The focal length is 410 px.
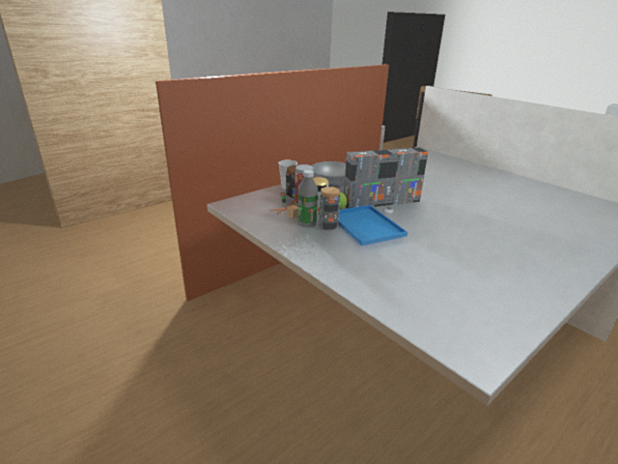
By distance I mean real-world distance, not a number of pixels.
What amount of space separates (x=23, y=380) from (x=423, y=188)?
66.56 inches

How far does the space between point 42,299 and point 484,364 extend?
6.411ft

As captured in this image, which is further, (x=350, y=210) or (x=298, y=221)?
(x=350, y=210)

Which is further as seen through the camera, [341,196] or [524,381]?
[524,381]

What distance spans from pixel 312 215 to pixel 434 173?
2.578 feet

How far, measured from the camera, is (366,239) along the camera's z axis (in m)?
1.268

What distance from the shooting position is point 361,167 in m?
1.402

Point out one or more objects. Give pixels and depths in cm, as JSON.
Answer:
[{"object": "jar", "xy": [329, 208], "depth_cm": 127.7}, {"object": "tray", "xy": [369, 225], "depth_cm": 135.1}, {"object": "bottle", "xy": [307, 200], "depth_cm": 128.9}, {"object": "bowl", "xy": [330, 170], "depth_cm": 175.5}]

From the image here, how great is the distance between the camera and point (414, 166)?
146.7 centimetres

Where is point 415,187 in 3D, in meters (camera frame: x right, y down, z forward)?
(0.395, -0.166, 1.509)

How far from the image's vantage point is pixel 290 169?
1.510m

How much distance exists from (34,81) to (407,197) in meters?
2.069

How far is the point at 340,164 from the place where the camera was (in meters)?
1.749

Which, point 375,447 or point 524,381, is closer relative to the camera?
point 375,447

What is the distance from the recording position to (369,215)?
1424mm

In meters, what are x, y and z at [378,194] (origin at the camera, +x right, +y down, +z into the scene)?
(0.250, -0.134, 1.474)

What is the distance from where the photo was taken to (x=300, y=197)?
4.248 feet

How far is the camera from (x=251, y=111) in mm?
1778
